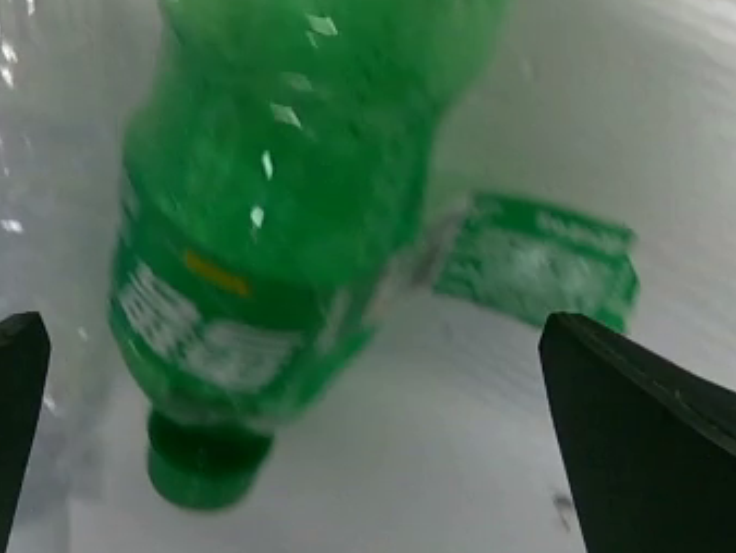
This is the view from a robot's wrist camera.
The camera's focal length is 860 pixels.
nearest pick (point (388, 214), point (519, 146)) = Point (388, 214)
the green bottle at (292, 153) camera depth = 144 mm
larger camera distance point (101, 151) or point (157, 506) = Point (157, 506)
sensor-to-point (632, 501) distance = 115 mm
